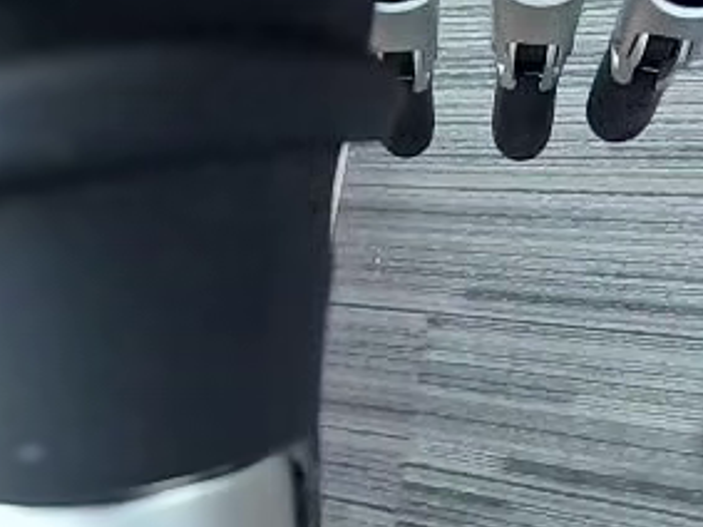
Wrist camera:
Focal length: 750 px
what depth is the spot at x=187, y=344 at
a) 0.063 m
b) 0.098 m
a) 0.063 m

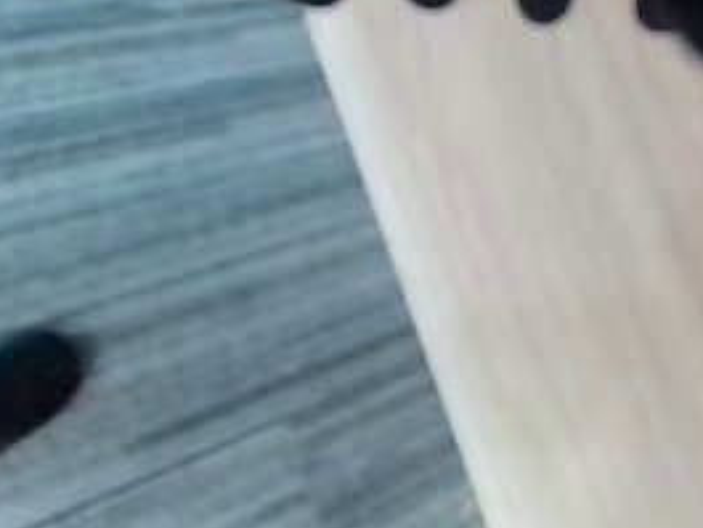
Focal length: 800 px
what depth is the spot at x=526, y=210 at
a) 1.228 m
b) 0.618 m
b) 0.618 m

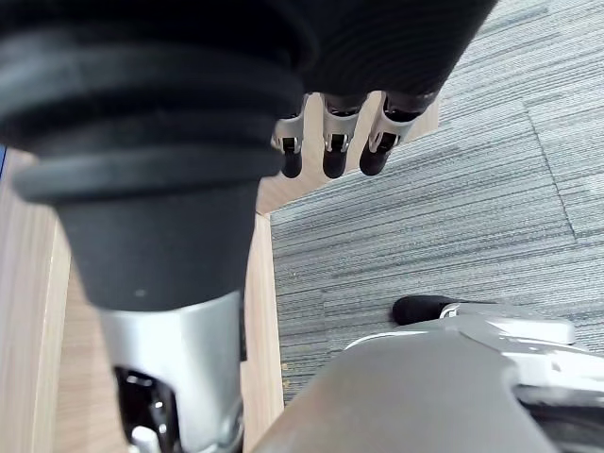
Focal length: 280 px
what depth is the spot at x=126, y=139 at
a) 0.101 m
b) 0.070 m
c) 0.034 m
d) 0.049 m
d) 0.049 m

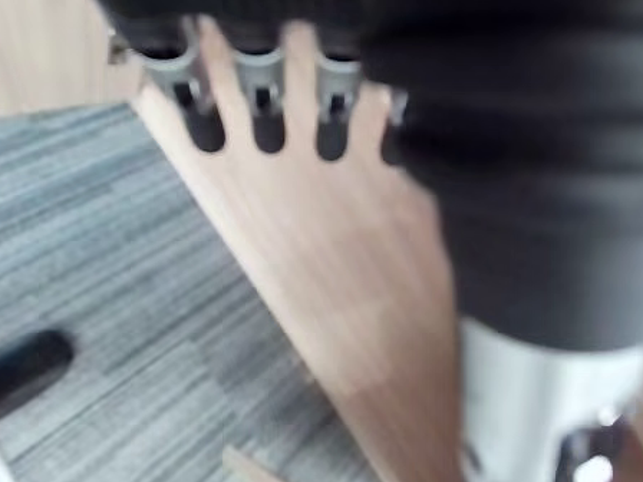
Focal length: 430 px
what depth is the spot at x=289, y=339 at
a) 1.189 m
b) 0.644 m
b) 0.644 m

